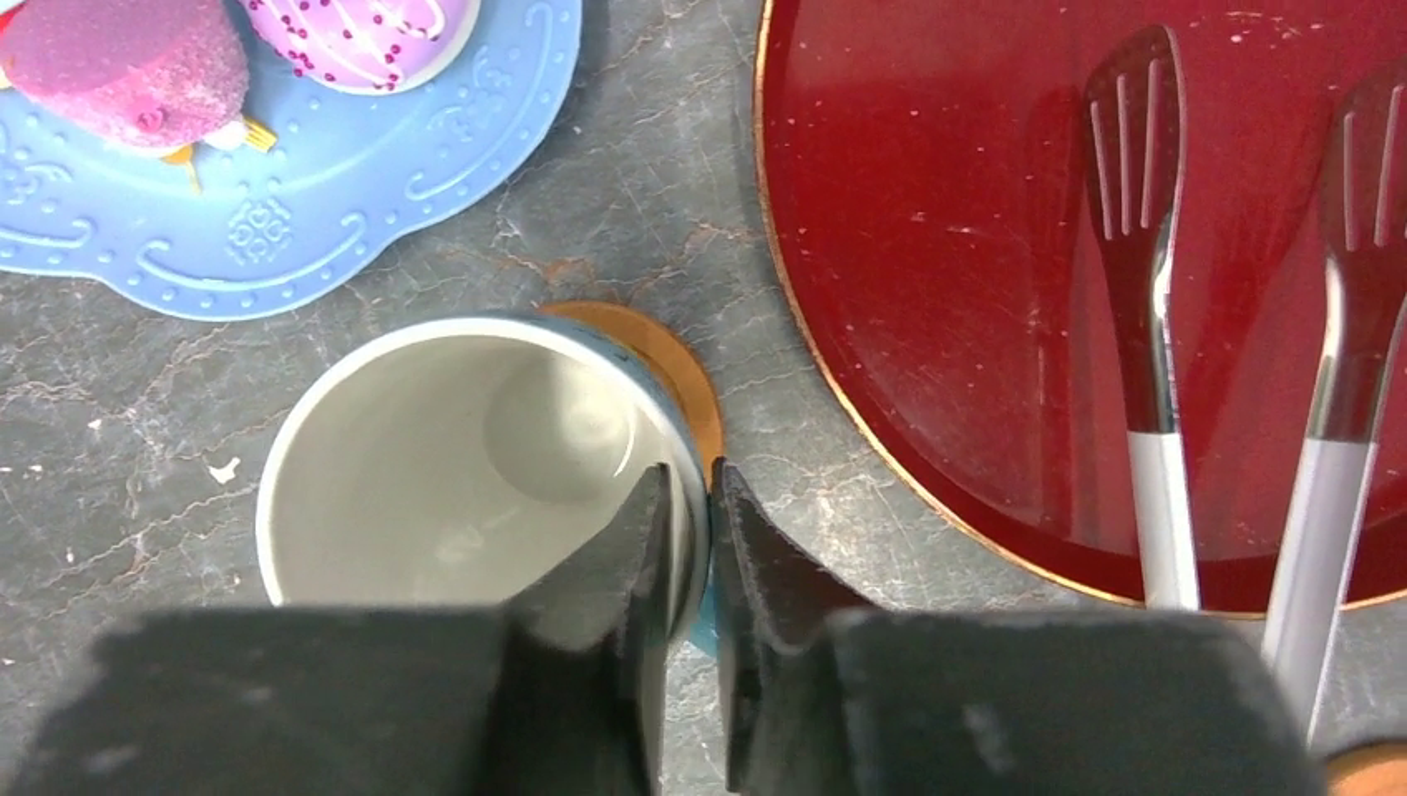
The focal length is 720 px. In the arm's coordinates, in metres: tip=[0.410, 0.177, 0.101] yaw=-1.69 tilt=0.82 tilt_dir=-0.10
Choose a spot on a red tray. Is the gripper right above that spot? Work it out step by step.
Red tray: pixel (921, 169)
Spot straight below the gripper: (700, 436)
Offset right in the image: about 0.071 m
Offset up in the image: about 0.084 m
Image right, in the arm's axes = (cos(yaw), sin(yaw)) = (cos(-1.69), sin(-1.69)) = (-0.119, -0.993)
Image up, in the arm's axes = (-sin(yaw), cos(yaw)) = (0.993, -0.119)
Move = offset right * image right + offset up * image up = 0.071 * (-0.119, -0.993) + 0.084 * (0.993, -0.119) = (0.075, -0.080) m
Goal = tip + move = (0.410, 0.177) + (0.075, -0.080) = (0.485, 0.097) m
Length of the move = sqrt(0.075^2 + (-0.080)^2) = 0.110 m
Lined up (within 0.02 m)? 0.110 >= 0.02, so no
